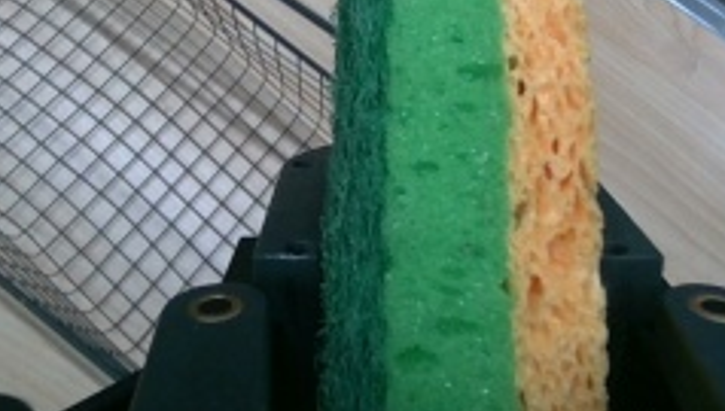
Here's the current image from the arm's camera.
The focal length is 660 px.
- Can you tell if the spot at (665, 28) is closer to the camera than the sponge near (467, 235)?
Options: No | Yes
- No
